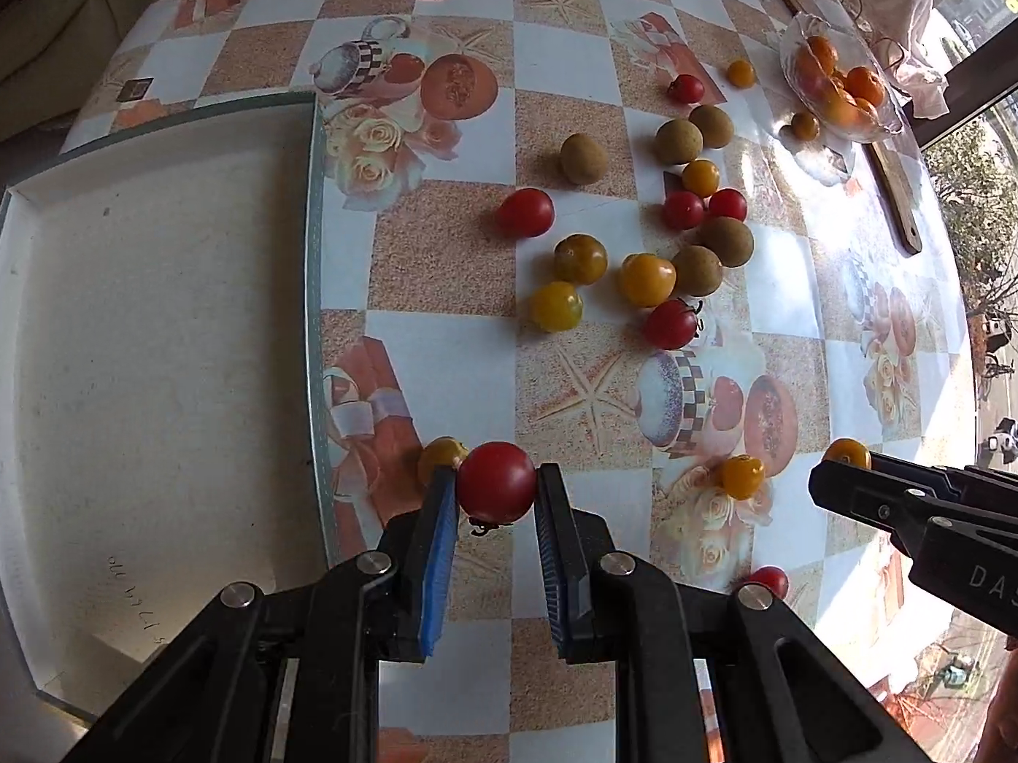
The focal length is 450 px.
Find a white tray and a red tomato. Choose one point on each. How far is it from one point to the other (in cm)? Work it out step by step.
White tray: at (146, 448), depth ≈ 15.3 cm
Red tomato: at (527, 214), depth ≈ 18.5 cm
Offset across the image ≈ 19.7 cm
Depth offset = 18.5 - 15.3 = 3.2 cm
Distance = sqrt(offset across the image^2 + depth offset^2) = sqrt(19.7^2 + 3.2^2) = 20.0 cm
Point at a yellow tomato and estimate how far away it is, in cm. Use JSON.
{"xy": [644, 276], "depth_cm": 18.4}
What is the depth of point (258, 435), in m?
0.166
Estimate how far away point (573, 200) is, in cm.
20.7
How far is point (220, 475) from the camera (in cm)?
15.9
